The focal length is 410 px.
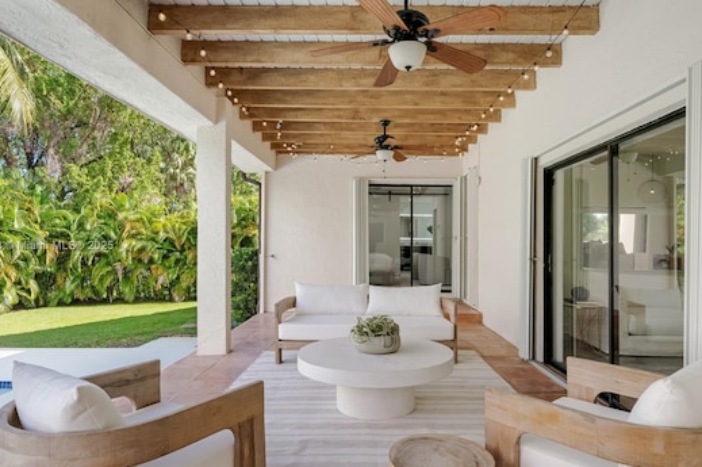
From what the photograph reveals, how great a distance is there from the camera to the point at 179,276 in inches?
334

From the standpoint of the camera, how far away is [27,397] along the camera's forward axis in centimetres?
151

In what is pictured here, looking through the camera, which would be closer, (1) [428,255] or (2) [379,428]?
(2) [379,428]

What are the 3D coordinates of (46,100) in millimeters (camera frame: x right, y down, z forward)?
(-7039, -3062, 10003)

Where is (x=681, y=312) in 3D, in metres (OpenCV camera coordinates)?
(2.16, 0.51, 2.54)

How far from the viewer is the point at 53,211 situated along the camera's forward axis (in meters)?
7.62

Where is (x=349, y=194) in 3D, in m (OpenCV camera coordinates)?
(-0.01, -0.75, 7.92)

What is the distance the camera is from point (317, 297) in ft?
16.2

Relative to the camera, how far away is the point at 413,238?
8277 millimetres

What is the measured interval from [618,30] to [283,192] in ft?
19.6

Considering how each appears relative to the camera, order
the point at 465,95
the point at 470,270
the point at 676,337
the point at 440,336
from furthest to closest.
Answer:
the point at 470,270
the point at 465,95
the point at 440,336
the point at 676,337

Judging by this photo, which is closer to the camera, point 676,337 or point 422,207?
point 676,337

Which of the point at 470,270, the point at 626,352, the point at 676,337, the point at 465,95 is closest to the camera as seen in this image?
the point at 676,337

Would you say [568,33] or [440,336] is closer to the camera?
[568,33]

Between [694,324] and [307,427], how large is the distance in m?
2.47

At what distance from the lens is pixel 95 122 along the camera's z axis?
1073cm

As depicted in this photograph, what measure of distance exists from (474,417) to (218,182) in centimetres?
372

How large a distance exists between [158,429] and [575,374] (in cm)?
212

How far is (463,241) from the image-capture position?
7.32 m

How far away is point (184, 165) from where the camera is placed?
11.8 m

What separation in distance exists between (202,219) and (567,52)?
4253mm

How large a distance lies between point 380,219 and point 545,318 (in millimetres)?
4333

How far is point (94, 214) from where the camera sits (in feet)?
26.5
